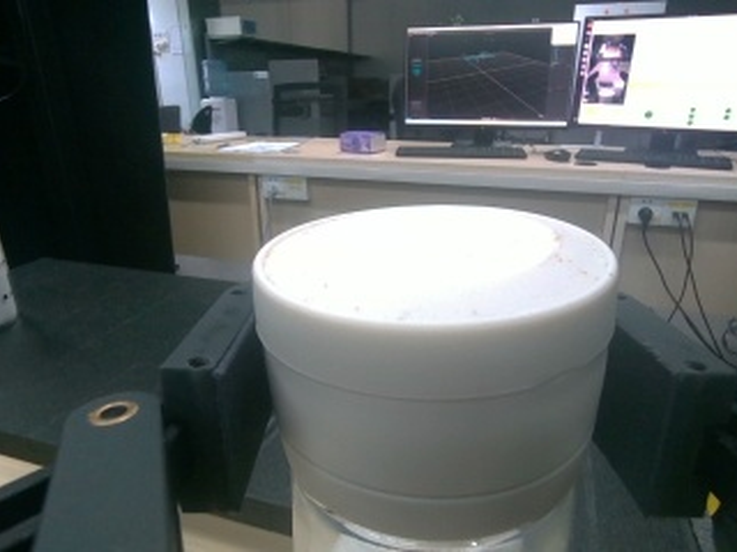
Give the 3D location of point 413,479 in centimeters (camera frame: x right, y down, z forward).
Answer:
(0.6, 2.7, 6.5)

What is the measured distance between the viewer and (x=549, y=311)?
0.06 meters

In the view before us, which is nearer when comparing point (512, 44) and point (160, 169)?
point (160, 169)

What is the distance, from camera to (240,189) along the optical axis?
185.5cm

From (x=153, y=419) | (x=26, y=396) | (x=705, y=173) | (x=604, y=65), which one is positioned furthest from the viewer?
(x=604, y=65)

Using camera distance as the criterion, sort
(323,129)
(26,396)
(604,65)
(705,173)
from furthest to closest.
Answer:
(323,129), (604,65), (705,173), (26,396)

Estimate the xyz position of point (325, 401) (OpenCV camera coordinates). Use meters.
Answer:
(-0.006, 0.016, 0.066)

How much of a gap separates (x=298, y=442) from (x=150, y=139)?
154.5cm

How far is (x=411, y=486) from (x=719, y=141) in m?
1.92

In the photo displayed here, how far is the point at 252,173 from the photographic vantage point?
1.80 metres

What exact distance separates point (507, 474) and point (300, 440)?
2.9 centimetres

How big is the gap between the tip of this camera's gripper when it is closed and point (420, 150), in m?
1.71

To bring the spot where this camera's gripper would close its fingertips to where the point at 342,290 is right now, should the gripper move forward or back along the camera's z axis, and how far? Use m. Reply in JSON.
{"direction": "back", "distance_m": 0.046}

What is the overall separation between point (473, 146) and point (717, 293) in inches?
35.92

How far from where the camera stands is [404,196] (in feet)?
5.44

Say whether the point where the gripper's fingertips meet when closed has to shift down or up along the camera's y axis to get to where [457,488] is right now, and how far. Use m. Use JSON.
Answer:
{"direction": "down", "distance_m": 0.021}

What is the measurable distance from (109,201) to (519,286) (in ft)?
5.56

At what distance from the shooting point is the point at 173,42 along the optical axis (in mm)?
3638

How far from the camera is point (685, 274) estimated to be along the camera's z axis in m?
1.44

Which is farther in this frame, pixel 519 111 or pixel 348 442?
pixel 519 111

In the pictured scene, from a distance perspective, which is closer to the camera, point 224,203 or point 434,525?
point 434,525

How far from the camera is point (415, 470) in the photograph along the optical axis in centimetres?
6.5

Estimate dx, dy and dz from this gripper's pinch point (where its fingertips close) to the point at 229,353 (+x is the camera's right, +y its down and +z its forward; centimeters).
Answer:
(-3.1, 0.5, -3.8)

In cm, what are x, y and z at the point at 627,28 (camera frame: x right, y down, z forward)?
(84.4, -80.7, 161.4)

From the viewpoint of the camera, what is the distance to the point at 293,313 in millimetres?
64

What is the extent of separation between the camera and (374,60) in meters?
3.94

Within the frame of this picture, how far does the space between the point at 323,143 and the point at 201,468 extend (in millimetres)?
2065
